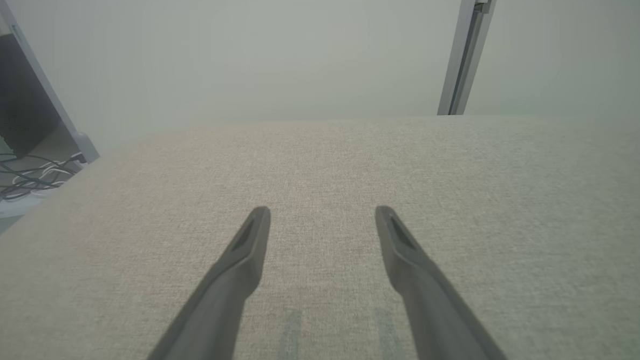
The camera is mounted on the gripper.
Between the surface at (300, 306) and the pale post at pixel (468, 48), which is at greater depth?
=> The pale post at pixel (468, 48).
Between the surface at (198, 92) and the surface at (203, 178), which is at greater depth?
=> The surface at (198, 92).
Between the surface at (160, 216) and the surface at (308, 310), which is at greater depth?
=> The surface at (160, 216).
